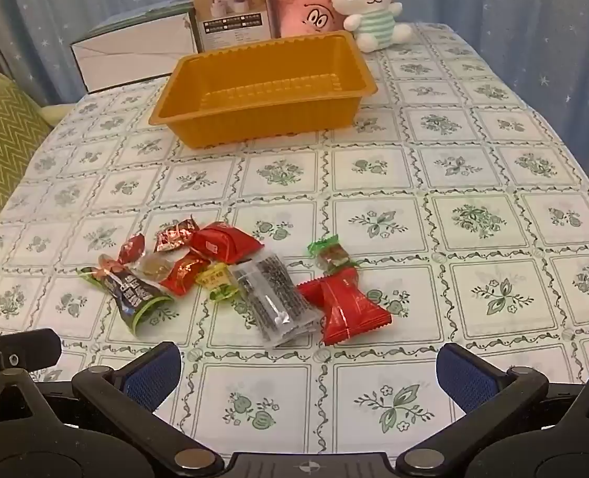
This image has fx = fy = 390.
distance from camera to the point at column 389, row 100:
517 mm
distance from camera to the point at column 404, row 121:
479 mm
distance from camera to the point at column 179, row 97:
513 mm
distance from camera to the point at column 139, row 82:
699 mm
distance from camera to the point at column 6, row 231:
447 mm
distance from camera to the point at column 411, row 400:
248 mm
